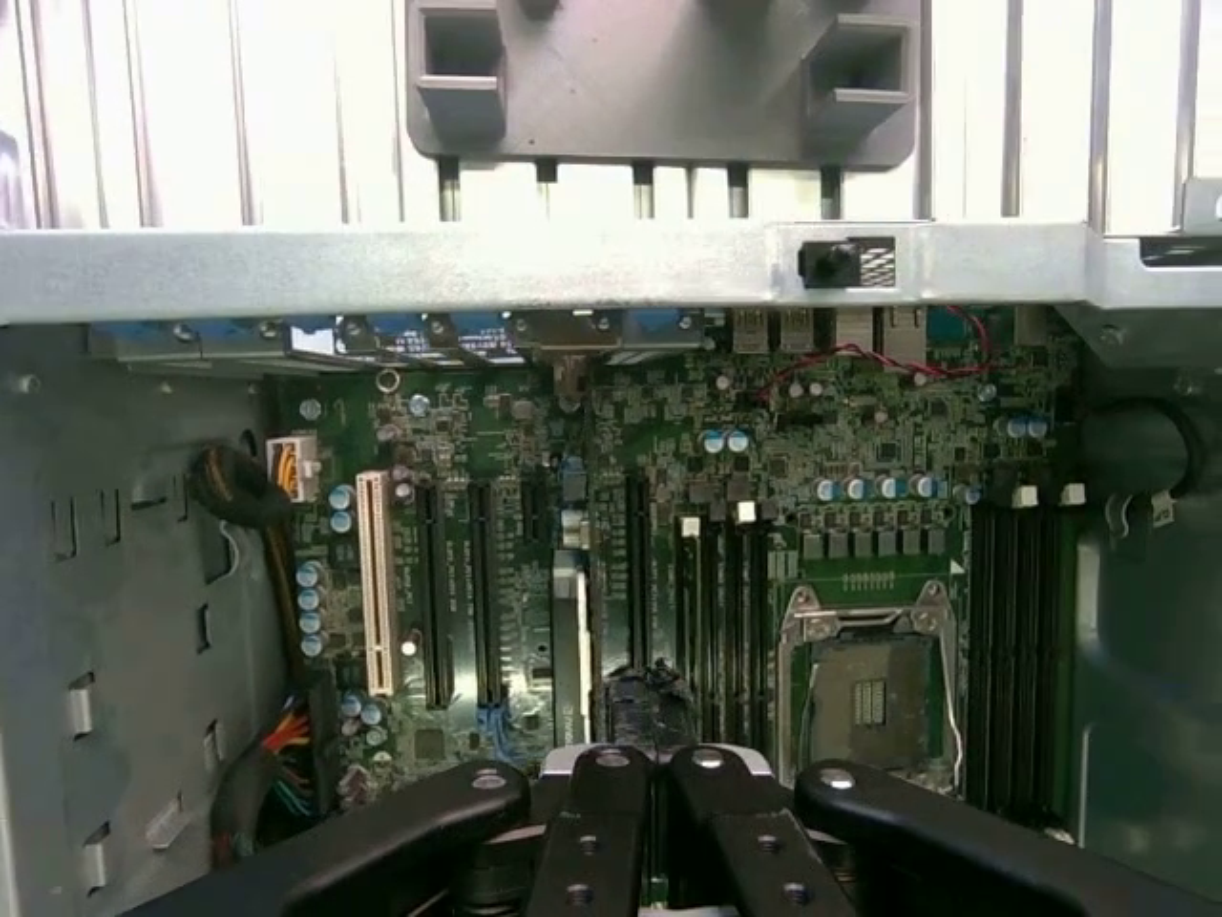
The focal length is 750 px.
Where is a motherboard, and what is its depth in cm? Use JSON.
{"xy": [728, 524], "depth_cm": 30.0}
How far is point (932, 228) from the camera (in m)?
0.15
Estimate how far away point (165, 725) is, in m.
0.21
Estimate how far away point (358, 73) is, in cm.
30.1
